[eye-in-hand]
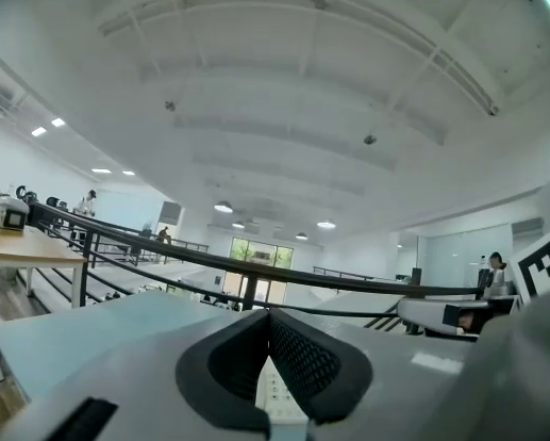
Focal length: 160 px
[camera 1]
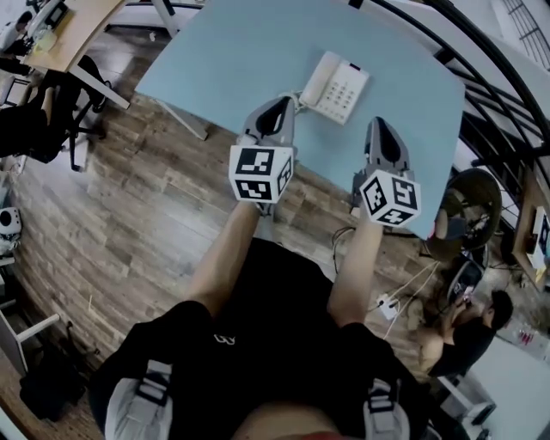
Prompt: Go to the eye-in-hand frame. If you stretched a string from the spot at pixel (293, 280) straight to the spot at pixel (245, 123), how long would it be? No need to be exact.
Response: 12 feet

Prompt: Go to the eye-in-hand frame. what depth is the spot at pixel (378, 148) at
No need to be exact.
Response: 10 feet

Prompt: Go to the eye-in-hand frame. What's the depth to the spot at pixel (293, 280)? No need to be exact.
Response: 3 feet

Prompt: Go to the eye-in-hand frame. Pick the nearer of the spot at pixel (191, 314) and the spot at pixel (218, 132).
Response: the spot at pixel (191, 314)

